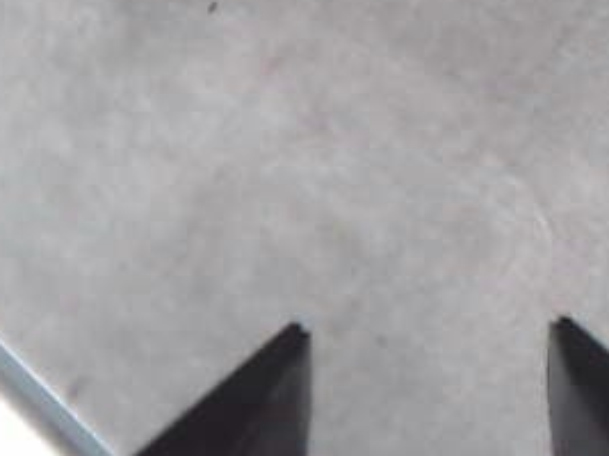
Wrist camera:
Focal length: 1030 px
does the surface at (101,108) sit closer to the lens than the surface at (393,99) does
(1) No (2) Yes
1
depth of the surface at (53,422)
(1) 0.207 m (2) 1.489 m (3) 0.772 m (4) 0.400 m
4
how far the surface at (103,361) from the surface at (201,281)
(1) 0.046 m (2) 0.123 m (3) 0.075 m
1
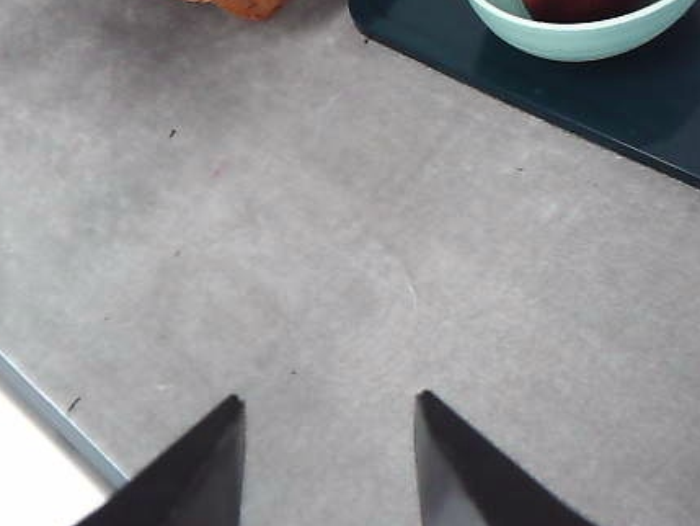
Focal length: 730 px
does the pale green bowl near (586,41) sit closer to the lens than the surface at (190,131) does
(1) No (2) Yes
2
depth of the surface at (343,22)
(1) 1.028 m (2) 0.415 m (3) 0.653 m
2
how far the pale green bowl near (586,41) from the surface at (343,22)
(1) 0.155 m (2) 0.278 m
1
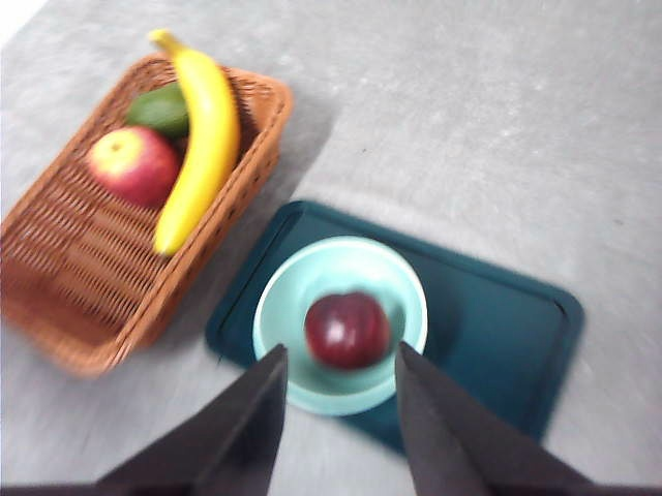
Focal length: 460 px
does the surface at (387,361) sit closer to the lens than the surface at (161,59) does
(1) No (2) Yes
2
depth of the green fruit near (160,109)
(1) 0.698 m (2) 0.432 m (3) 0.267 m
2
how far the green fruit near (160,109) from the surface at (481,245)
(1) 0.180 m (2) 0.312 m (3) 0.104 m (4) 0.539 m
2
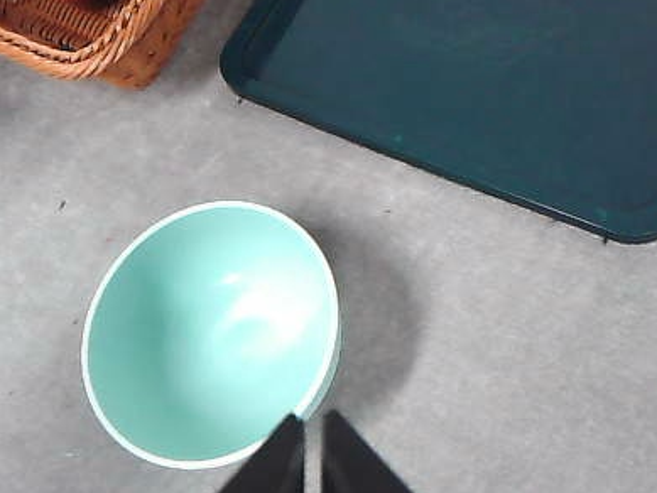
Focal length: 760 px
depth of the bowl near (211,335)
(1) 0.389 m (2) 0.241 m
1
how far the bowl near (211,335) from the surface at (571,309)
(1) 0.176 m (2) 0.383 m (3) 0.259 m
1
